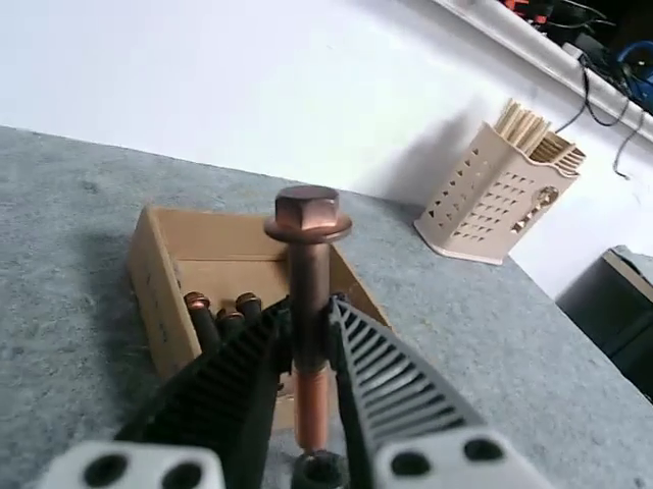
1. If you stretched a string from the copper bolt at (308, 306) straight to the point at (250, 182), how long would it be (centimeters)? A rough figure will do. Digits only.
45
2. Which is closer to the camera if you compare the point at (370, 421) and the copper bolt at (308, 306)?
point at (370, 421)
3. The point at (250, 182) and the point at (544, 446): which one is nearer to the camera?
point at (544, 446)
4. So how far away from us is the point at (513, 116) in this picture (centimeters)? A rough figure will do. Digits only.
60
5. What is the distance between the camera and the point at (43, 53) (centimeters)? A rough figure will do. Digits only.
37
6. The point at (516, 179) is how far from the camera (centimeters)? A rough figure will do. Digits only.
59
7. depth from camera for the point at (105, 345)
I need it in centimeters. A rough figure will do. Digits only.
28
8. Between the point at (43, 53) and the point at (513, 116), what's the distance (centimeters)? A rough figure will do. Digits only.
52
